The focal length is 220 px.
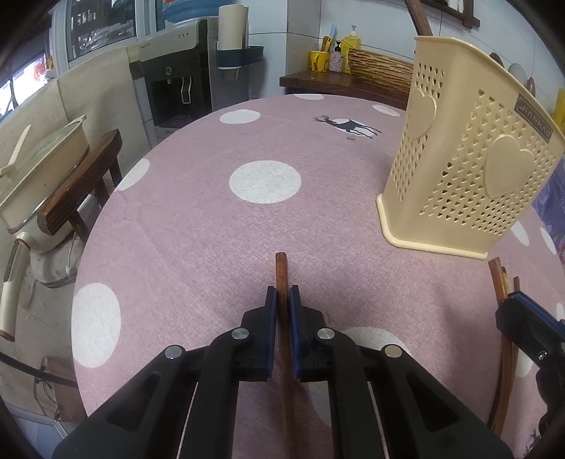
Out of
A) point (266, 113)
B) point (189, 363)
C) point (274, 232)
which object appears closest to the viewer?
point (189, 363)

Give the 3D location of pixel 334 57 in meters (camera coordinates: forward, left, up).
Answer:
(0.696, -0.231, 0.801)

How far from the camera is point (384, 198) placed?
178 millimetres

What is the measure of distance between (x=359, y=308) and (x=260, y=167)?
0.544 ft

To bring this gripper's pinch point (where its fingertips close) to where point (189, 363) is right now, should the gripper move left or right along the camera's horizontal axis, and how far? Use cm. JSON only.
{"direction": "left", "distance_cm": 3.5}

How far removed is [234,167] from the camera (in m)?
0.217

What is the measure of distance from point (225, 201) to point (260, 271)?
77 millimetres

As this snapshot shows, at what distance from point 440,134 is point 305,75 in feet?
2.583

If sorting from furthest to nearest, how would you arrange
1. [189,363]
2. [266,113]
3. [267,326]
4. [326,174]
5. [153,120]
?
1. [153,120]
2. [266,113]
3. [326,174]
4. [267,326]
5. [189,363]

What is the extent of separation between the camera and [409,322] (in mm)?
118

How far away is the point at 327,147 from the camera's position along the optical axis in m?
0.252

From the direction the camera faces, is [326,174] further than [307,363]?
Yes

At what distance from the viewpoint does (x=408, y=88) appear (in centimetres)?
49.5

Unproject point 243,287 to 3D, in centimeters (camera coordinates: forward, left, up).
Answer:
(13.4, 2.5, -3.2)

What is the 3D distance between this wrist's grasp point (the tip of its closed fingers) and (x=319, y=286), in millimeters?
25

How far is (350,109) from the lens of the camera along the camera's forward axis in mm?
366

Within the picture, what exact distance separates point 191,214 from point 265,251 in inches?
3.00

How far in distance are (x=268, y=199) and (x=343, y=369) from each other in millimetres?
152

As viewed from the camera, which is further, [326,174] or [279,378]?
[326,174]

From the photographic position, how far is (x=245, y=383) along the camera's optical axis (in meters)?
0.097

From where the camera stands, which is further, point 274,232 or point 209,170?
point 209,170

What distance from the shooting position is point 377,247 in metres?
0.156

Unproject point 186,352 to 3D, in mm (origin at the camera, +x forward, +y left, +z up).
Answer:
(69, 37, -45)

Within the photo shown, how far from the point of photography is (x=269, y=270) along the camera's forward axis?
0.466 feet

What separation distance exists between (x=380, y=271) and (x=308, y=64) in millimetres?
1013

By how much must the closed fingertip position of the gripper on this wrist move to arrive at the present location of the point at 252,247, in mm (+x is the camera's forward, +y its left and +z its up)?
(23, 22, 27)

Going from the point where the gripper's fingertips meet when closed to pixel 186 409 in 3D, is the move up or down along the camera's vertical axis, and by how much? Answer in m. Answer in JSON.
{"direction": "down", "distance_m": 0.025}
